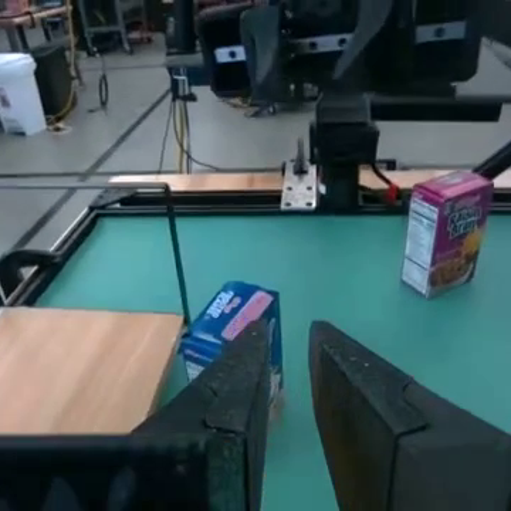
Prompt: Which side should I shove the pink Raisin Bran cereal box at [450, 199] from, right or left, so it slides out of the frame across the closer side edge?
Response: Left.

Prompt: Is it true that the pink Raisin Bran cereal box at [450, 199] is anywhere but the left half of the image?
Response: Yes.

